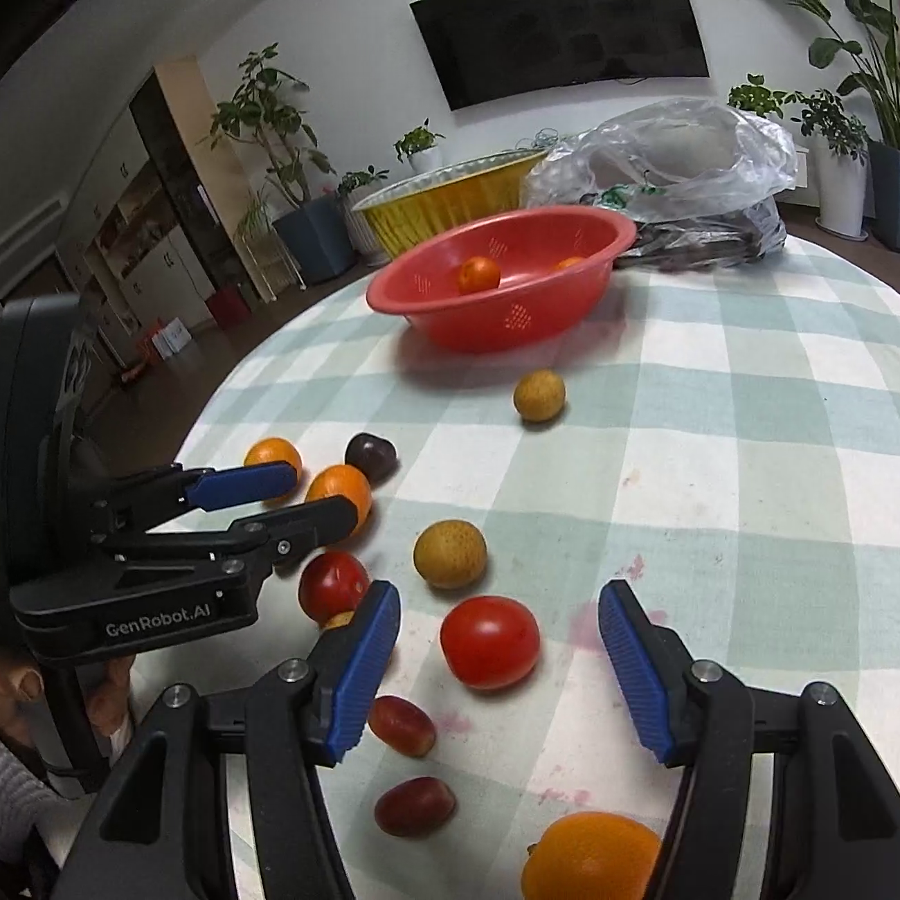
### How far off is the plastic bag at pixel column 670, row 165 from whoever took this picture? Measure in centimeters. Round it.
Approx. 32 cm

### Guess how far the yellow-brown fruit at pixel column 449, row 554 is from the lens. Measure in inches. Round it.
Approx. 6 in

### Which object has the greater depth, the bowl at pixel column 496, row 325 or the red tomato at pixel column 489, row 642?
The bowl

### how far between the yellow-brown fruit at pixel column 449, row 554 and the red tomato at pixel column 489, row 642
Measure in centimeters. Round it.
Approx. 4 cm

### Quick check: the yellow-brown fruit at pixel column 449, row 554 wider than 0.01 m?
Yep

